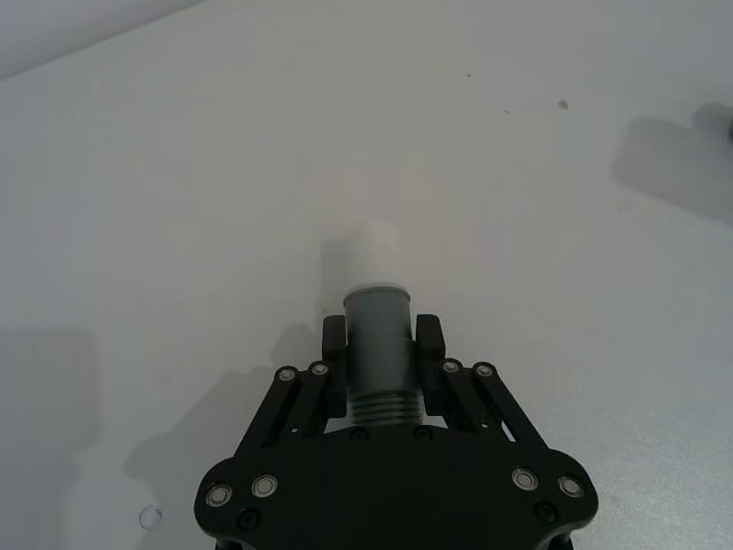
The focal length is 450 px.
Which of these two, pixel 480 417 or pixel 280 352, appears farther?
pixel 280 352

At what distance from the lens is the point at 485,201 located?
0.655 ft

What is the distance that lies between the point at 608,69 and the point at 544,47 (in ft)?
0.12

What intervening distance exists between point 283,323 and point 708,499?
6.82 inches

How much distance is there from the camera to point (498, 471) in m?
0.10

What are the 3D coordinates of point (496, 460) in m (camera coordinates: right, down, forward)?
(0.029, 0.041, 0.100)

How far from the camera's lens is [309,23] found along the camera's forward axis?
248 millimetres

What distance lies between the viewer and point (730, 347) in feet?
0.62

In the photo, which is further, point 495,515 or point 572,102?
point 572,102

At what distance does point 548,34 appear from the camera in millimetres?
250

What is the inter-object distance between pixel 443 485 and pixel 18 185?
229 mm

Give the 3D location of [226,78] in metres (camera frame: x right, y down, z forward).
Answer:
(-0.073, -0.103, 0.234)

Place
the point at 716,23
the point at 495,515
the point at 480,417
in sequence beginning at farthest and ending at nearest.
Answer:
the point at 716,23 → the point at 480,417 → the point at 495,515

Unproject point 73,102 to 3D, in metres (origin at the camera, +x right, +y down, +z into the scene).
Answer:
(-0.150, -0.090, 0.230)

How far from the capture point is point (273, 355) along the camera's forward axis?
0.608 ft

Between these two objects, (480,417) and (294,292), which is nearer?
(480,417)

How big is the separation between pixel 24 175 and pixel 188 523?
17.5 cm

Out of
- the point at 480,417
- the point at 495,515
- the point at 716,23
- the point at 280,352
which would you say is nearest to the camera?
the point at 495,515

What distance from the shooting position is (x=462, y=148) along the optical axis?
0.21 metres

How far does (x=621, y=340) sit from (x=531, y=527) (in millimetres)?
120

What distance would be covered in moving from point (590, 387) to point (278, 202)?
15.3 centimetres

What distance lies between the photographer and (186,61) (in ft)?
0.79

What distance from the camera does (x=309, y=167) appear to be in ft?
0.70
